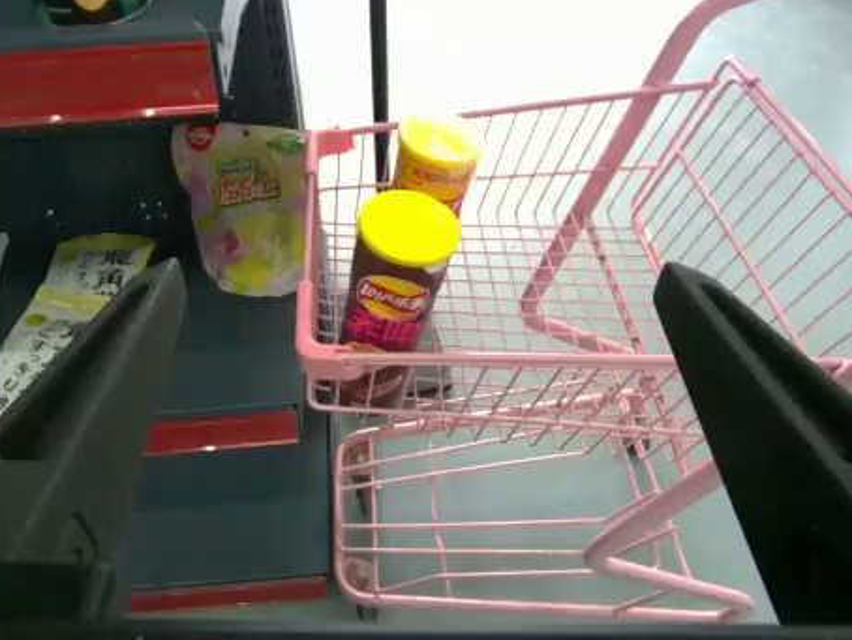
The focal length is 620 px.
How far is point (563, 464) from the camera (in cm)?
117.2
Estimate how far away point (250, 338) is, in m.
0.73
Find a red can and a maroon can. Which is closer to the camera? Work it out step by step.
Red can: pixel (432, 152), depth ≈ 47.3 cm
Maroon can: pixel (400, 273), depth ≈ 40.2 cm
Compare the depths: 40.2 < 47.3
Answer: maroon can
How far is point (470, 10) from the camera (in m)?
2.57
